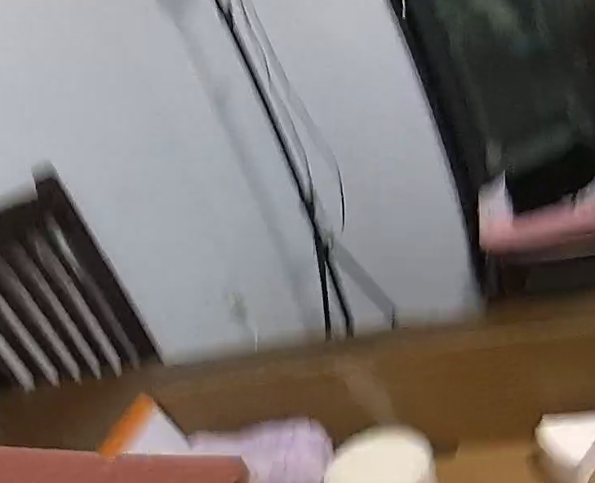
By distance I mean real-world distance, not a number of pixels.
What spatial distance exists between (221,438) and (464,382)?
153 mm

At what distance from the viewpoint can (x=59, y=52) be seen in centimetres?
123.1

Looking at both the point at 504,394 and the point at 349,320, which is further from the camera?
the point at 349,320

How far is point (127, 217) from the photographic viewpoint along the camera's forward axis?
130.7 cm

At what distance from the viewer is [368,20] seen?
1612 mm

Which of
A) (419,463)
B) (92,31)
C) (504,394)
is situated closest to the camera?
(419,463)

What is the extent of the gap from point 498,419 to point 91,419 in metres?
0.39

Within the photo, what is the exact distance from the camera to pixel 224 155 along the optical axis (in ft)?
5.89

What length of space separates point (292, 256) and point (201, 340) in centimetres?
57.4

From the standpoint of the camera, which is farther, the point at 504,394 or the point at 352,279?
the point at 352,279

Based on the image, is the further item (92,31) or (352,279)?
(352,279)

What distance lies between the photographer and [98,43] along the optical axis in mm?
1367

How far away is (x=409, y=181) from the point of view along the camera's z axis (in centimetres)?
175.0

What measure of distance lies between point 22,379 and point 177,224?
697 mm

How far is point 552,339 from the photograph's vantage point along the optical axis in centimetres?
30.6

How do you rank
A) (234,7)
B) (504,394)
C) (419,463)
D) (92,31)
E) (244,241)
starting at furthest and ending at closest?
(244,241), (234,7), (92,31), (504,394), (419,463)

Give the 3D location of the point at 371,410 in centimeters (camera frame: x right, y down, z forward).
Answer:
(4.5, 9.7, 34.4)

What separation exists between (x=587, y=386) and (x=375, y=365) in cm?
12.4

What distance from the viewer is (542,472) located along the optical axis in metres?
0.29

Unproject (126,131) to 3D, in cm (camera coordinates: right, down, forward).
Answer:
(-38.6, -27.1, 138.7)

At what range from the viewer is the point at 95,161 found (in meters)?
1.25

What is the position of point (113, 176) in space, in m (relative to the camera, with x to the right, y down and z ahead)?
(-0.394, -0.154, 1.298)

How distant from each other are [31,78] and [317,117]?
0.82m
